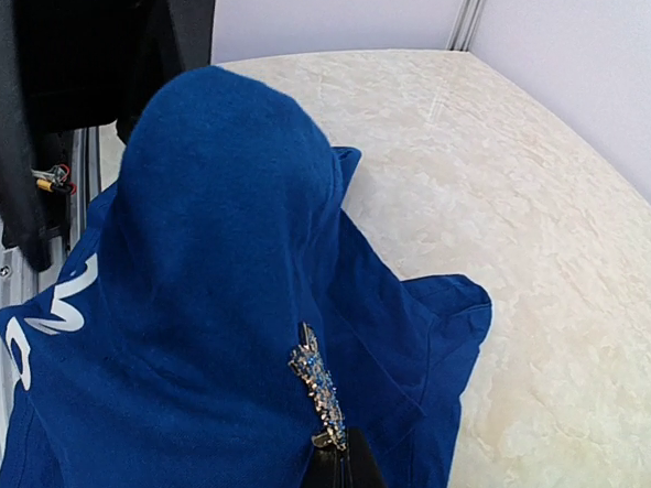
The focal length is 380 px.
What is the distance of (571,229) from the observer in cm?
36.4

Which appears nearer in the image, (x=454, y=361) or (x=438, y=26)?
(x=454, y=361)

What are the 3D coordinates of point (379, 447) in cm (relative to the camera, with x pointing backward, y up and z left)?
(-19.9, -12.1, -3.2)

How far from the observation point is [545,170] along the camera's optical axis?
1.419 ft

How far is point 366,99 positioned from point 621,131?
44.1cm

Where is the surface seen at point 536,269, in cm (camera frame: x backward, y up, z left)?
(-31.6, -2.3, -20.0)

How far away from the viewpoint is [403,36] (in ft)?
2.158

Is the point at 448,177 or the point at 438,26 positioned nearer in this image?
the point at 448,177

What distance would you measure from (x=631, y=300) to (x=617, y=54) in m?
0.420

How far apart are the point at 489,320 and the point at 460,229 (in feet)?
0.364

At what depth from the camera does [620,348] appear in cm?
26.9

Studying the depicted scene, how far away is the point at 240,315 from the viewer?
0.281 feet

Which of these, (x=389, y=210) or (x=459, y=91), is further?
(x=459, y=91)

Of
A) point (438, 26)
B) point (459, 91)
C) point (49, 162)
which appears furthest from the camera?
point (438, 26)

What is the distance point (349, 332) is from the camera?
246 mm

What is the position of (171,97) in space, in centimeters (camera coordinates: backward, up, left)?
(-7.1, 3.1, 3.3)

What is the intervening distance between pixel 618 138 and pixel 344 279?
561 mm

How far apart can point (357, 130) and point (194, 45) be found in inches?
13.35

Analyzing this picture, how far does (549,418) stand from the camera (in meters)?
0.224

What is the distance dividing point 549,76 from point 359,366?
0.651 meters

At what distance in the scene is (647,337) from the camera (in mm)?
280

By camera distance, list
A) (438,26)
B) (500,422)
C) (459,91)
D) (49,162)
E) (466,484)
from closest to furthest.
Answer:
(466,484) → (500,422) → (49,162) → (459,91) → (438,26)

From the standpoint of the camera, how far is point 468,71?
0.610 m
